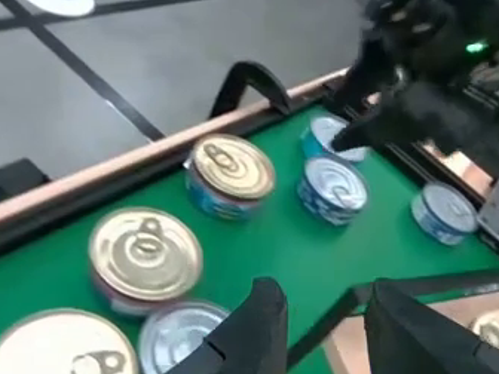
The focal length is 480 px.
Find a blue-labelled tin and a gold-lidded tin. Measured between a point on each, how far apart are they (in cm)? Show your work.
Blue-labelled tin: pixel (444, 211), depth ≈ 63.0 cm
Gold-lidded tin: pixel (61, 356), depth ≈ 30.0 cm
Gap across the image ≈ 36.7 cm
Depth gap = 63.0 − 30.0 = 33.0 cm
Distance = √(gap across the image² + depth gap²) = √(36.7² + 33.0²) = 49.4 cm
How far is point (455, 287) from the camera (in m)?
0.287
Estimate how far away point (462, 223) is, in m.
0.631
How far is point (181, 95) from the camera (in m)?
2.031
